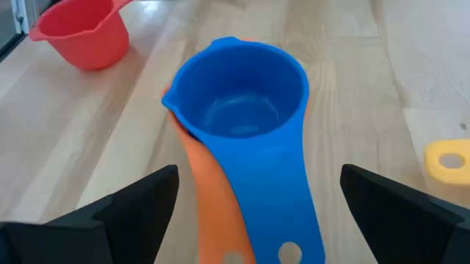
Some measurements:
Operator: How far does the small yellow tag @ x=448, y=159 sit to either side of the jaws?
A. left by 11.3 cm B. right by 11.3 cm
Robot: B.
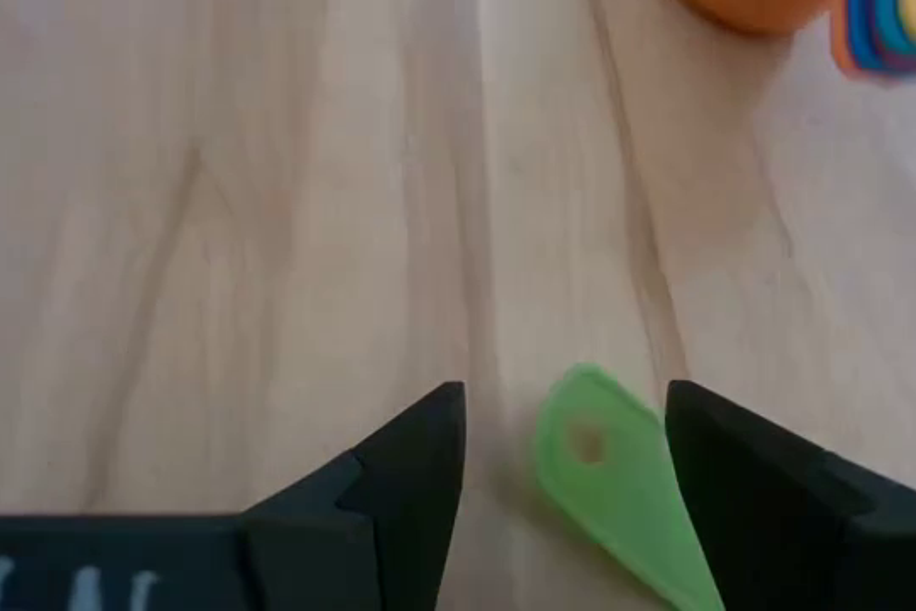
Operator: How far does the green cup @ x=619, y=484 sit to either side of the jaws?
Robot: right by 1.2 cm
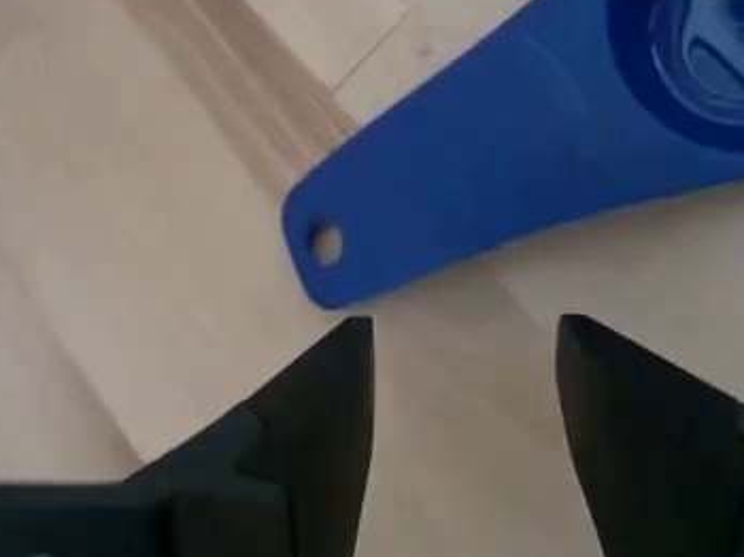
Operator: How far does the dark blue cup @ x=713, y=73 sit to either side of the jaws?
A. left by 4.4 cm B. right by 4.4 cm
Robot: B.
